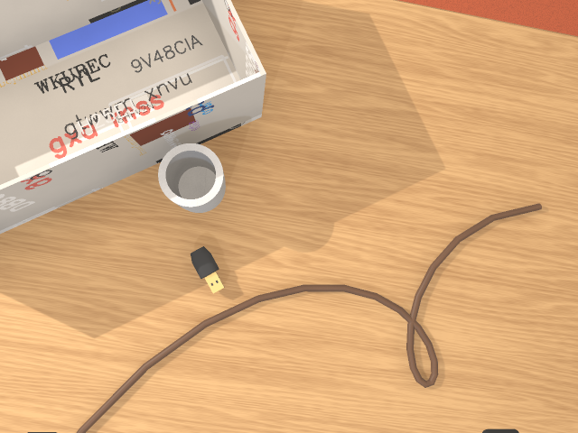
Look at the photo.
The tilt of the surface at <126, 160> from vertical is 0 deg.
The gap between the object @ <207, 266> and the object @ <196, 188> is 2.2 centimetres.
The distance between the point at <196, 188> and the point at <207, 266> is 5.3 centimetres.
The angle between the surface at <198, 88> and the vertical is 90 deg.
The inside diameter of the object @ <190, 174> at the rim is 2.8 centimetres.
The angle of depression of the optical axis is 83 deg.
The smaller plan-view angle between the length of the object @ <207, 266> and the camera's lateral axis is 61 deg.
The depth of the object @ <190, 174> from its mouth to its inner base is 4.8 centimetres.
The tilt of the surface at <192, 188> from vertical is 90 deg.
